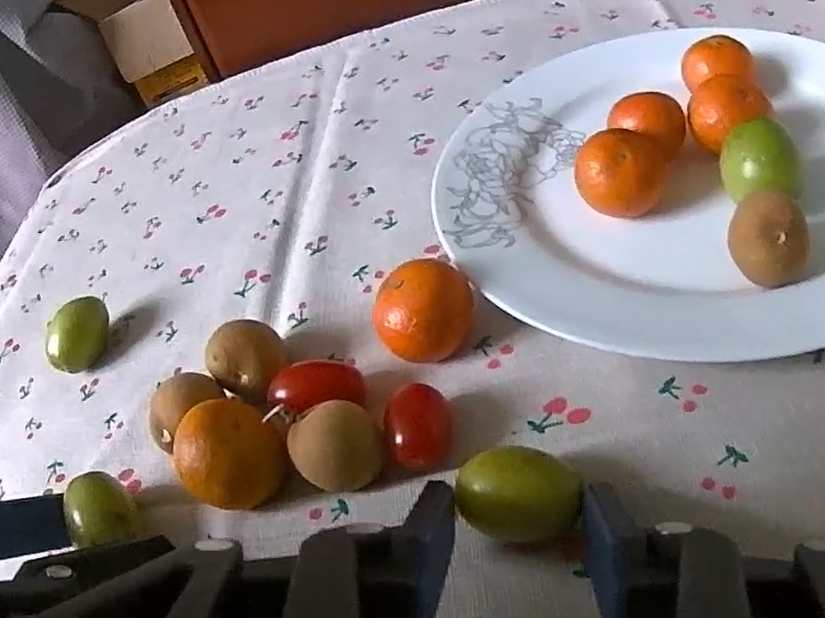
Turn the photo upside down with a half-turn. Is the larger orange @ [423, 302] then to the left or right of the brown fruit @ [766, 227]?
Right

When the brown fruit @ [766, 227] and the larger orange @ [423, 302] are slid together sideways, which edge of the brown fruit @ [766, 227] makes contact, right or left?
Left

